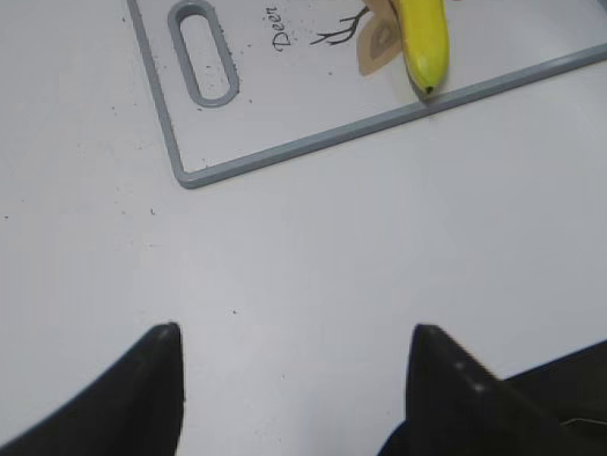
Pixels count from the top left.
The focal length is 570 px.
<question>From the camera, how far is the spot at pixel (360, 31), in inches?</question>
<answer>Estimated at 17.9 in.</answer>
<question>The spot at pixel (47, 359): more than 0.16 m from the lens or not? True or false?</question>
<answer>True</answer>
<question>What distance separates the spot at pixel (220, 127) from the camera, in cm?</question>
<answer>The spot at pixel (220, 127) sits about 42.3 cm away.</answer>
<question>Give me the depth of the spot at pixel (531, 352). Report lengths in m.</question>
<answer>Roughly 0.365 m from the viewpoint.</answer>
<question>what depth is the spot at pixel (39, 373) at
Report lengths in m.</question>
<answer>Somewhere near 0.364 m.</answer>
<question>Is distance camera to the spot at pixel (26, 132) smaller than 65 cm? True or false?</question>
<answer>True</answer>
